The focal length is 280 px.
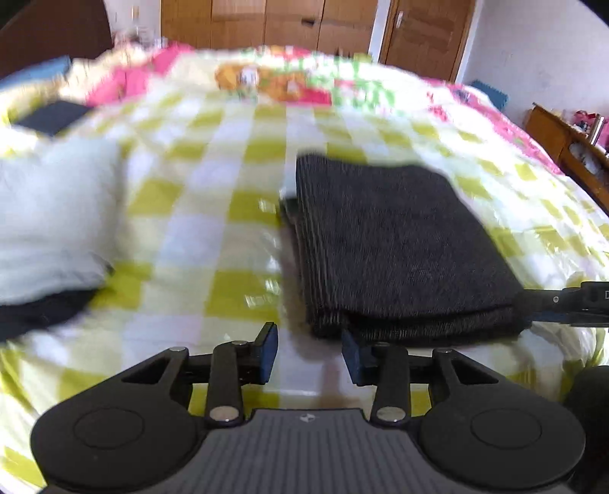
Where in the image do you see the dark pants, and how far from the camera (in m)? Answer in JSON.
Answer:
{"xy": [396, 243], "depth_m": 0.207}

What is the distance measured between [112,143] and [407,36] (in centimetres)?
281.6

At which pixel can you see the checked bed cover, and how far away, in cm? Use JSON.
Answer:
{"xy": [228, 213], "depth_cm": 25.3}

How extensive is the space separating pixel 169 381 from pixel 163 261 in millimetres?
161

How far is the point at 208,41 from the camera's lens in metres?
1.599

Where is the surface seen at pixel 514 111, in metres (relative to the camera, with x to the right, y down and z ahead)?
(1.697, -1.230, 1.627)

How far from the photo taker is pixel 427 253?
209mm

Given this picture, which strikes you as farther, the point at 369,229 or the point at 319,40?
the point at 319,40

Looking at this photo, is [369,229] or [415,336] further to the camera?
[369,229]

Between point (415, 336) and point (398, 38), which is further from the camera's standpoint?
point (398, 38)

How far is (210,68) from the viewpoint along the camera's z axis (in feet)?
2.144

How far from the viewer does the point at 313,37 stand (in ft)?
5.368

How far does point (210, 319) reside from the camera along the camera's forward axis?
18.1cm

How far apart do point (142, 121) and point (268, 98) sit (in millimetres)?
280

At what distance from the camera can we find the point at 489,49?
167.6 cm

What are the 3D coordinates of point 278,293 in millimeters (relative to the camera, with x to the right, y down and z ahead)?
(-21, 24, 203)

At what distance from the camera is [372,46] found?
80.12 inches

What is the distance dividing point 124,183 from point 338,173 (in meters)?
0.237

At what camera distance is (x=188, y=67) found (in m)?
0.676
